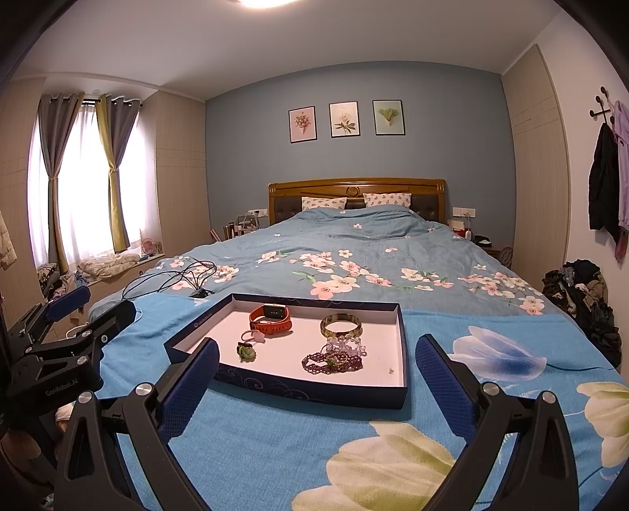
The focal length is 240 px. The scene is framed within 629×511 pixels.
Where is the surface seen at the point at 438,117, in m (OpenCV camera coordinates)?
(1.204, -1.517, 1.785)

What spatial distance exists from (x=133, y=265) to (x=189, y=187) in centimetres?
116.0

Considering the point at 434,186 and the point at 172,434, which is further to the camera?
the point at 434,186

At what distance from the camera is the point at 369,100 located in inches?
75.91

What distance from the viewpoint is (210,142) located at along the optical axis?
100.52 inches

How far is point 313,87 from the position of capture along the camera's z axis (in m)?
2.027

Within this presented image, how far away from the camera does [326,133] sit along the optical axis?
7.117 ft

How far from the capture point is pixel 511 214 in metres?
1.838

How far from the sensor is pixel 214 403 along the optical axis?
0.703 ft

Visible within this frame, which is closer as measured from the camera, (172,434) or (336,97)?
(172,434)

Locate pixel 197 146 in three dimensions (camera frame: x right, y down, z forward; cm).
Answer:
(-146.9, -156.9, 245.5)

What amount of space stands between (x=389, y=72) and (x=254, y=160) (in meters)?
1.797

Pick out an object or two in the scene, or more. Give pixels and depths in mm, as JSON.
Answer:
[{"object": "tray", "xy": [315, 388], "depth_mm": 212}]

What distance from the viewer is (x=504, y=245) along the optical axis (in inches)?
77.34

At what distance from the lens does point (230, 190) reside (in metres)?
2.680

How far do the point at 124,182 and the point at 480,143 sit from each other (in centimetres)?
371.1

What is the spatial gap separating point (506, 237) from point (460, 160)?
935mm

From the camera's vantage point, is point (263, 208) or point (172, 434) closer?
point (172, 434)
